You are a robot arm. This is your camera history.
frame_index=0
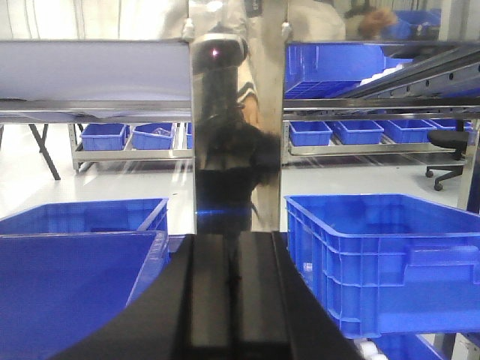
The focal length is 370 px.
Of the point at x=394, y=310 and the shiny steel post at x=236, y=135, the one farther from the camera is the point at x=394, y=310.
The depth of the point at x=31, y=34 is 241 millimeters.
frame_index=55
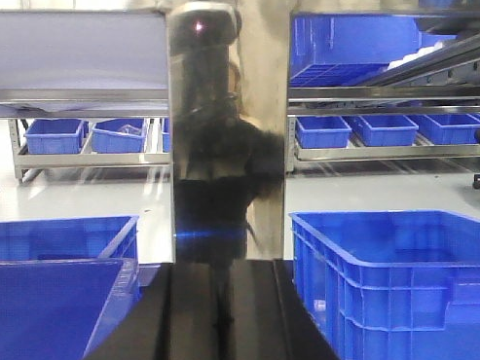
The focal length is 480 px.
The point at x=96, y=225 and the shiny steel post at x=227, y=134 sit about 731 millimeters from each other.
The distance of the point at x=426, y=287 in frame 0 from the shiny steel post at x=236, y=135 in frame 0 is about 457 millimeters.
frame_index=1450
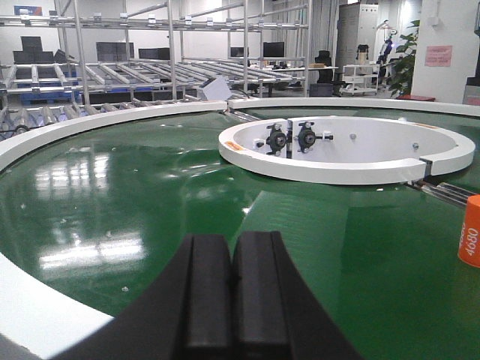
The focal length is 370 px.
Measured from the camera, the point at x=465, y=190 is 685 millimeters away.
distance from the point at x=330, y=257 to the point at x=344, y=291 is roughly 70 millimeters
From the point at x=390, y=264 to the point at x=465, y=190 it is 342 millimeters.
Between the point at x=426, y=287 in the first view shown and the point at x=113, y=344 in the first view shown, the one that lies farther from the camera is the point at x=426, y=287 in the first view shown.
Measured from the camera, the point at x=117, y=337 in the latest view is 73 millimeters away.
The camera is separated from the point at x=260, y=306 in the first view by 84 millimeters.
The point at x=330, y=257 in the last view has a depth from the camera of 463 millimeters.
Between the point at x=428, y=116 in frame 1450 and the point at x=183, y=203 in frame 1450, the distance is 1175 millimeters.
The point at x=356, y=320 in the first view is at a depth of 536 millimeters.
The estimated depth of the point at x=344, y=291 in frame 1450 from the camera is 395 millimeters.
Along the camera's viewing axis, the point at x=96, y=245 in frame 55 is 900 millimeters out.
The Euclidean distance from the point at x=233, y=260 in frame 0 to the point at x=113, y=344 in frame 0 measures 41 millimeters.
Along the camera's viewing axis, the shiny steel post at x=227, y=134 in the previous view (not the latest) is 221 millimeters out.
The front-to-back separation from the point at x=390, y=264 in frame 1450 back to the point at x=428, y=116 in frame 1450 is 986 millimeters.
